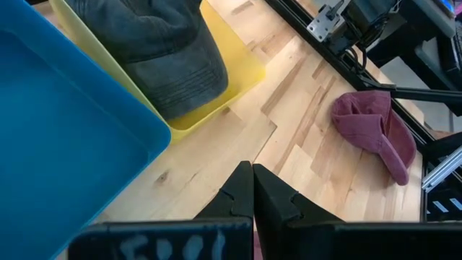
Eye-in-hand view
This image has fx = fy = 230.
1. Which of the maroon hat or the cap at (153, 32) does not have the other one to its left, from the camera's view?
The cap.
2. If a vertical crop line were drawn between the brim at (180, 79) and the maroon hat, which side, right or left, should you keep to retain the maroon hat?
Right.
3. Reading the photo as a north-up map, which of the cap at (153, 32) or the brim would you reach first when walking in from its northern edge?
The cap.
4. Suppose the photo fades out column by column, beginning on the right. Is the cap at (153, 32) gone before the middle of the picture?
No.
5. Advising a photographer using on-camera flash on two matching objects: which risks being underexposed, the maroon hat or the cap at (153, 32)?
The maroon hat.
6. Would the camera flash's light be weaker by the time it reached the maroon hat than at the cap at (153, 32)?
Yes.
